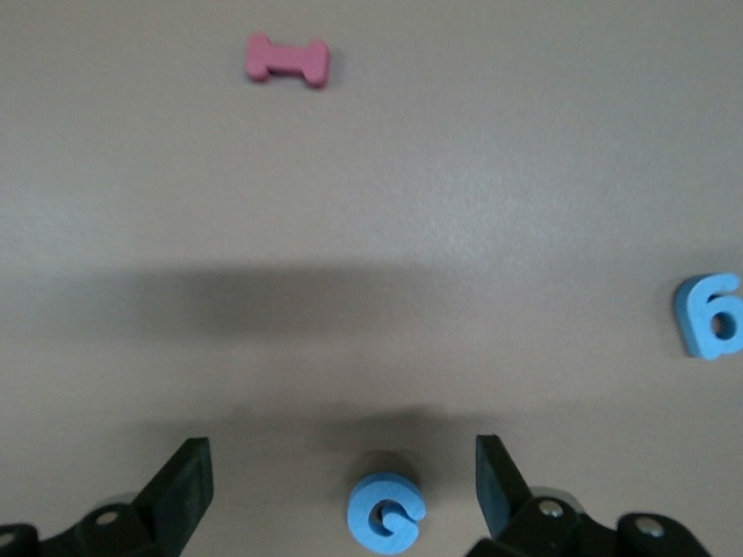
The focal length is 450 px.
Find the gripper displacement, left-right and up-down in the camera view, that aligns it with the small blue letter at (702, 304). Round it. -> Right by 6 inches / up by 2 inches.
